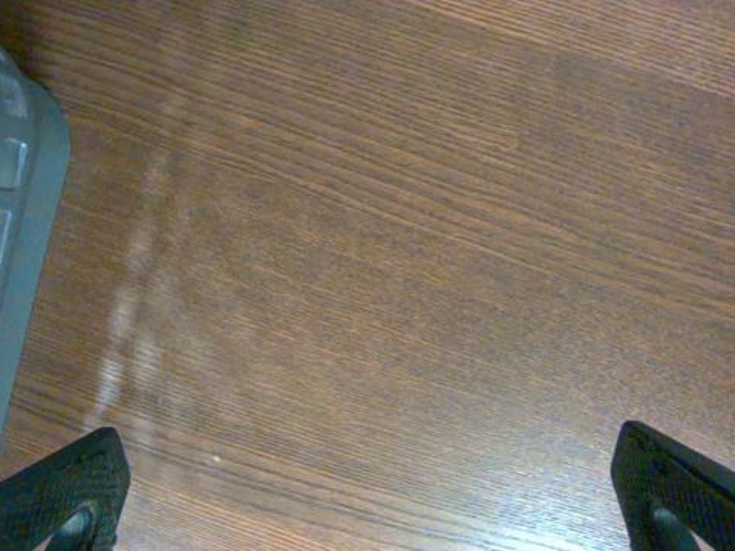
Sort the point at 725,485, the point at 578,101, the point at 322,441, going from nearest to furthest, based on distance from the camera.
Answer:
the point at 725,485 < the point at 578,101 < the point at 322,441

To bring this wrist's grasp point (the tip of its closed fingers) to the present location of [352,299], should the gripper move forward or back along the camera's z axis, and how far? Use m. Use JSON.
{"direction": "forward", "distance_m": 0.166}

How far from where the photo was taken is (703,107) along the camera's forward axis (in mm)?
241

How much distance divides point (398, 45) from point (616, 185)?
0.428 feet

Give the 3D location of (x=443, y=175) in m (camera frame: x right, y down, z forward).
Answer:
(0.039, -0.051, 0.254)

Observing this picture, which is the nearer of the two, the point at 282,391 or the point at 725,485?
the point at 725,485

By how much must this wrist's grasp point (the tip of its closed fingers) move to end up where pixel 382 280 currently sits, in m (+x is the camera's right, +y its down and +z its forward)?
(0.007, -0.031, 0.164)

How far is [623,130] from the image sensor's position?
245 millimetres

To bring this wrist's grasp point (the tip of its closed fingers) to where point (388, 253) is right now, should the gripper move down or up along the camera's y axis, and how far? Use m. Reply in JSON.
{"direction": "up", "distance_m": 0.045}

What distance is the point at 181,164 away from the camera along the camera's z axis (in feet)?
0.867

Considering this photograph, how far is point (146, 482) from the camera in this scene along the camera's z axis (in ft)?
0.907

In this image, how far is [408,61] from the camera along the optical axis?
252mm

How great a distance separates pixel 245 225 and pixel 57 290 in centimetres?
11.3

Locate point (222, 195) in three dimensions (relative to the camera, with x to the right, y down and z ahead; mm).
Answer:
(-76, -43, 263)

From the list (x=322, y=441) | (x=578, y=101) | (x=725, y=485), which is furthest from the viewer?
(x=322, y=441)

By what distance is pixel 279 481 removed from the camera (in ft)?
0.885

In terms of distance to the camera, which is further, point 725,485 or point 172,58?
point 172,58

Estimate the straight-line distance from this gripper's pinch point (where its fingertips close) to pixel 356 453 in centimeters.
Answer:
18.1

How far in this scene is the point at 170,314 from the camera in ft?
0.885

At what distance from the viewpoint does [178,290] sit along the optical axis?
268 millimetres

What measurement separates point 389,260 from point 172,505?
182 mm

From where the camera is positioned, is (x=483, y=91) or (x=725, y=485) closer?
(x=725, y=485)

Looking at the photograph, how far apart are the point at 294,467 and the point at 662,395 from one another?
0.641 feet

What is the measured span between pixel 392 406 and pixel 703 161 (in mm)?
199

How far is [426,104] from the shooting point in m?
0.252

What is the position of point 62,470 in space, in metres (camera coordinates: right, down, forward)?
(-0.047, 0.030, 0.077)

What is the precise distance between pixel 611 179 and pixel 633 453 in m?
0.192
